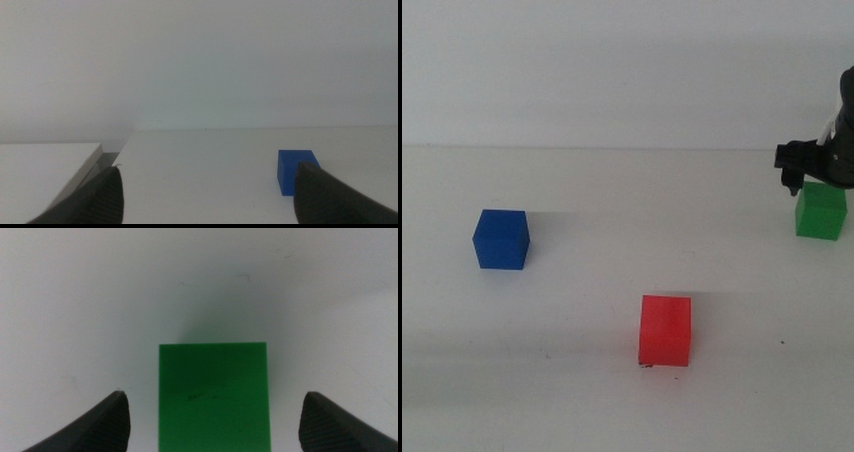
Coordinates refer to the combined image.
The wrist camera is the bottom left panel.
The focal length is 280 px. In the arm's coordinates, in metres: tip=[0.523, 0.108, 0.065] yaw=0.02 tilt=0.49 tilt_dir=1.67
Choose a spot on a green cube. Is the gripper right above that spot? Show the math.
Green cube: pixel (214, 396)
Where the gripper would land: (214, 411)
Gap right in the image ≈ 0.000 m
Gap up in the image ≈ 0.007 m
Image right, in the arm's axes = (cos(yaw), sin(yaw)) = (cos(0.02), sin(0.02)) = (1.000, 0.020)
Image up, in the arm's axes = (-sin(yaw), cos(yaw)) = (-0.020, 1.000)
Move = gap right · image right + gap up · image up = 0.000 · (1.000, 0.020) + 0.007 · (-0.020, 1.000) = (0.000, 0.007) m
Goal = tip + move = (0.523, 0.108) + (0.000, 0.007) = (0.523, 0.115) m
Distance to move = √(0.000² + 0.007²) = 0.007 m
Lined up (within 0.02 m)? 0.007 < 0.02, so yes
